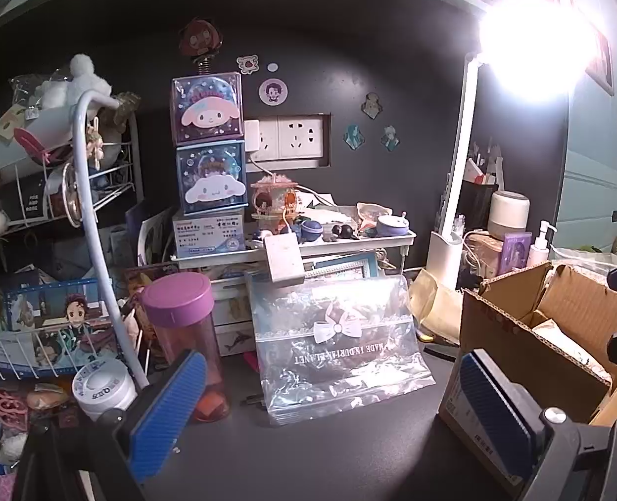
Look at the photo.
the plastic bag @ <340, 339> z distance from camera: 371 millimetres
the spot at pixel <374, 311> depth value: 398 millimetres
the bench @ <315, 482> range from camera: 233 millimetres
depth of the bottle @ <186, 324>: 249 millimetres
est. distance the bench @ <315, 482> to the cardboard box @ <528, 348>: 230 millimetres
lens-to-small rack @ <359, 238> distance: 417 millimetres
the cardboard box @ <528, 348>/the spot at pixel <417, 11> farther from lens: The spot at pixel <417, 11>
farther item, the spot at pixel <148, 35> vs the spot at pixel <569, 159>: The spot at pixel <569, 159>
